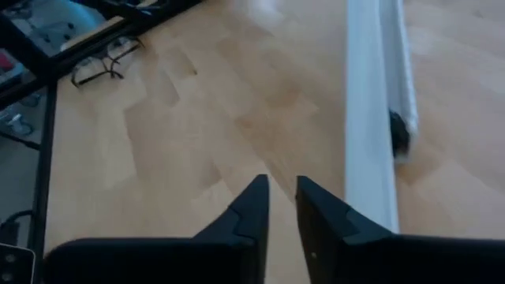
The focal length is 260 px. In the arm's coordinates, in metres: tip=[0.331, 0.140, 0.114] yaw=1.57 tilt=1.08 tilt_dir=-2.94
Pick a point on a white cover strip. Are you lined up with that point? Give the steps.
White cover strip: pixel (371, 190)
Where the gripper would land if lowered straight down: (320, 259)
Offset right in the image ≈ 0.043 m
Offset up in the image ≈ 0.025 m
Image right, in the arm's axes = (cos(yaw), sin(yaw)) = (cos(1.57), sin(1.57)) = (0.001, 1.000)
Image up, in the arm's axes = (-sin(yaw), cos(yaw)) = (-1.000, 0.001)
Move = offset right × image right + offset up × image up = 0.043 × (0.001, 1.000) + 0.025 × (-1.000, 0.001) = (-0.025, 0.043) m
Goal = tip + move = (0.331, 0.140) + (-0.025, 0.043) = (0.306, 0.183) m
Distance to move = √((-0.025)² + 0.043²) = 0.050 m
Lined up (within 0.02 m)? 0.050 ≥ 0.02, so no
